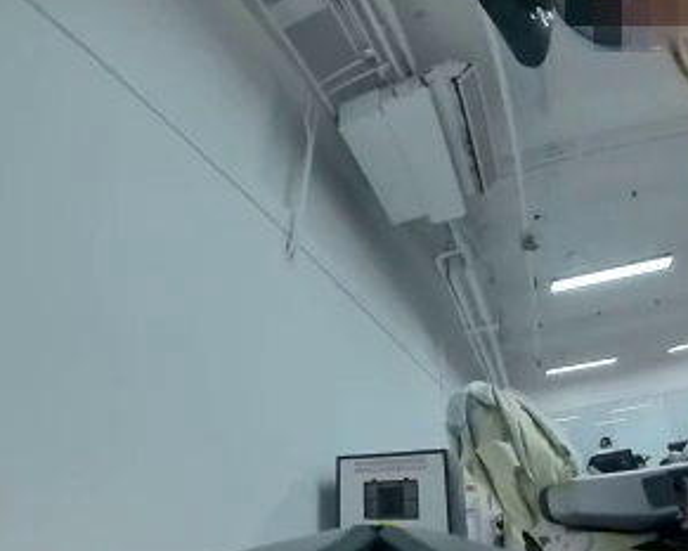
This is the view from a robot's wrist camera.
- what depth is point (620, 185) at
Tell me briefly.
- Somewhere near 294 centimeters.
- what depth is point (448, 48) at
Tell me briefly.
- Somewhere near 209 centimeters.
- what depth is point (301, 176) at
Tell me briefly.
- Somewhere near 174 centimeters.
- what depth is point (325, 230) at
Tell me briefly.
- Somewhere near 192 centimeters.
